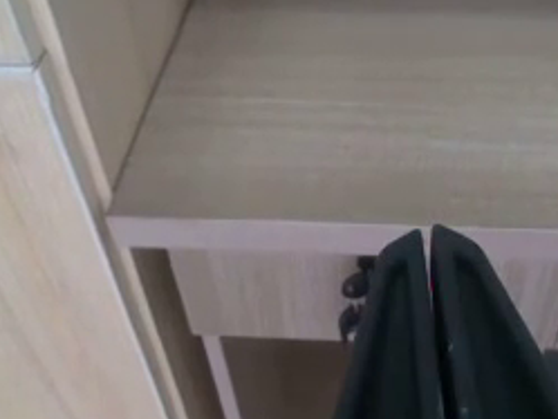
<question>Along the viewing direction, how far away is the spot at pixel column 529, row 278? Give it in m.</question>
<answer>It's about 0.51 m away.</answer>
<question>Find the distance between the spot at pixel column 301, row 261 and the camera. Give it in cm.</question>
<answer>52 cm.</answer>
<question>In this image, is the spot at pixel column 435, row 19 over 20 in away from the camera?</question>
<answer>yes</answer>
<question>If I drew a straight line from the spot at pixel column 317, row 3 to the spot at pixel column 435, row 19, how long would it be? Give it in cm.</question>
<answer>11 cm</answer>
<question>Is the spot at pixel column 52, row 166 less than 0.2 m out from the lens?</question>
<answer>no</answer>
